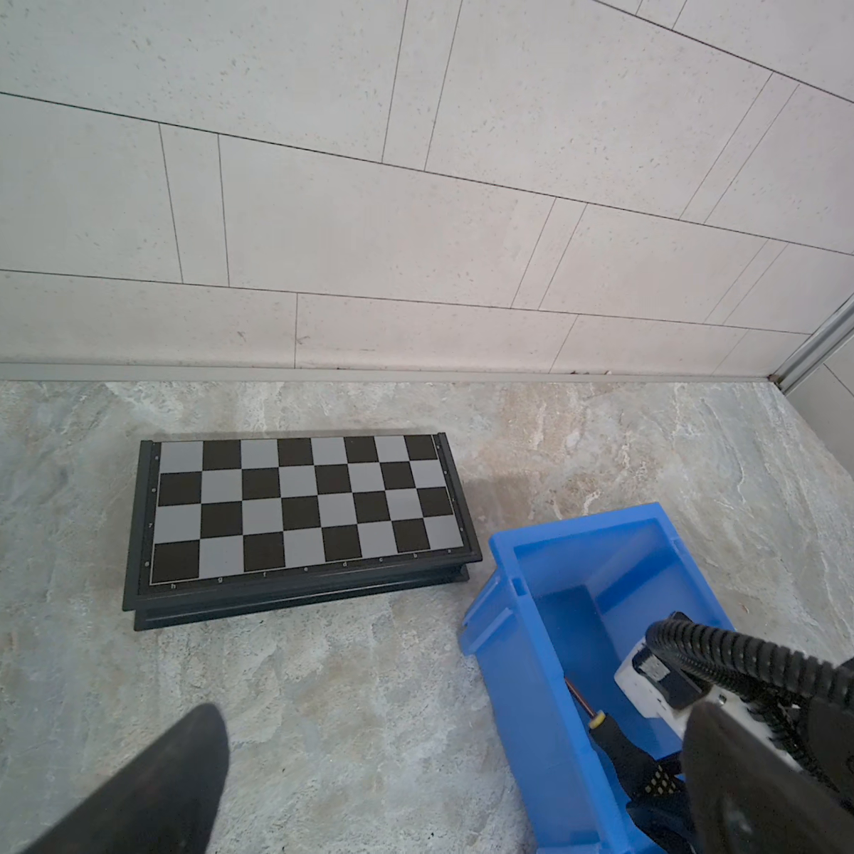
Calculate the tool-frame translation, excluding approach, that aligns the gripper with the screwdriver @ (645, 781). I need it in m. Shift 0.104 metres right and 0.197 metres down.
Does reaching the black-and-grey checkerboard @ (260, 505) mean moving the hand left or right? Going by the photo, left.
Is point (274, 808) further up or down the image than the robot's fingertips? Point (274, 808) is further down in the image.
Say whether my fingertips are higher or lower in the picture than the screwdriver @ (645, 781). In the picture, the fingertips appear higher than the screwdriver @ (645, 781).
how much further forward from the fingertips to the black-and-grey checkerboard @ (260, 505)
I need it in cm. Close to 23.4 centimetres.
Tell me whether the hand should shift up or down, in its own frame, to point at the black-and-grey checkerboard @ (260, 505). It's down.
